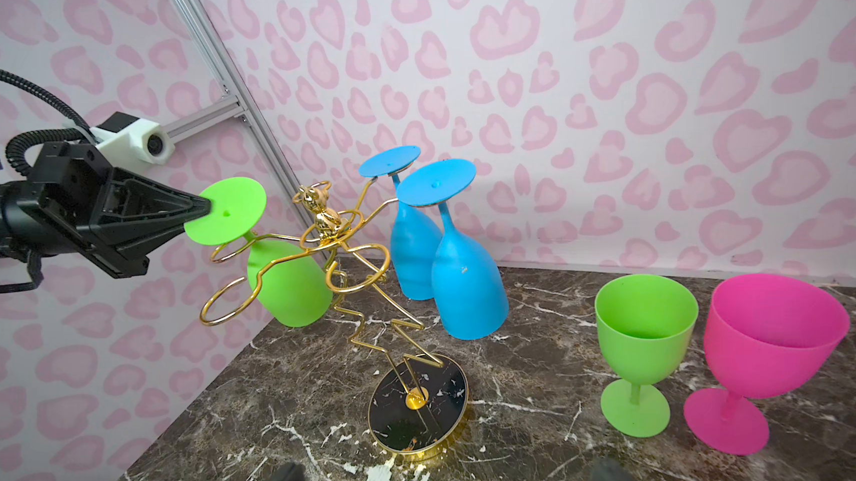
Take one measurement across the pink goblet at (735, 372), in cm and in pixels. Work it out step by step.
Real size: about 18.4 cm
Endpoints: (693, 431), (802, 282)
Size in pixels = sqrt((802 - 693)^2 + (431 - 282)^2) = 185 px
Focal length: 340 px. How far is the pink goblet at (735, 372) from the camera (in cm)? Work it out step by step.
Distance from the camera = focal length * real size / size in pixels = 340 * 18.4 / 185 = 33.8 cm
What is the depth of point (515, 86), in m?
0.514
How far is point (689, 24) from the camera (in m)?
0.393
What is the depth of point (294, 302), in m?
0.389
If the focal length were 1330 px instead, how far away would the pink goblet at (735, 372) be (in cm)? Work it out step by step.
Distance from the camera = focal length * real size / size in pixels = 1330 * 18.4 / 185 = 132.3 cm
